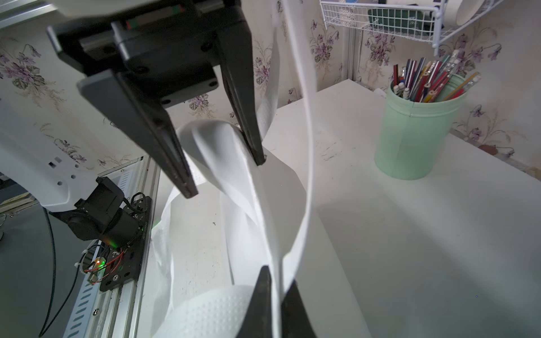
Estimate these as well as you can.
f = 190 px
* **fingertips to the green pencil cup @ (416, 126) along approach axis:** 0.233 meters
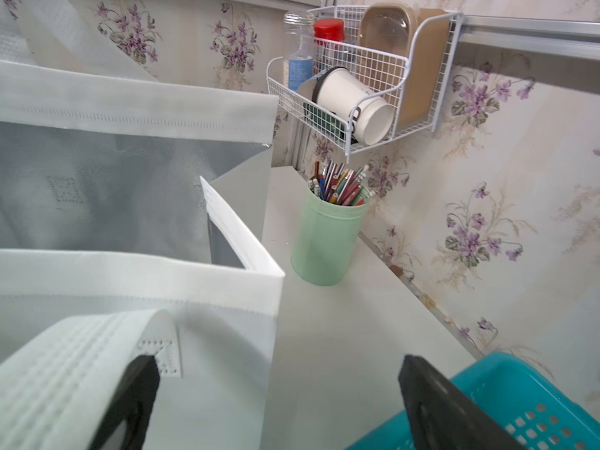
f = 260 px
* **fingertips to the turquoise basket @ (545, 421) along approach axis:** 0.092 meters
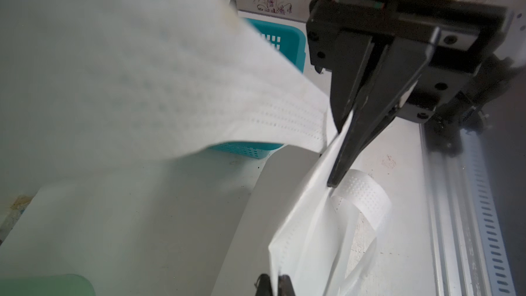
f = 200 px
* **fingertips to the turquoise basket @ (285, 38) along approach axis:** 0.406 meters
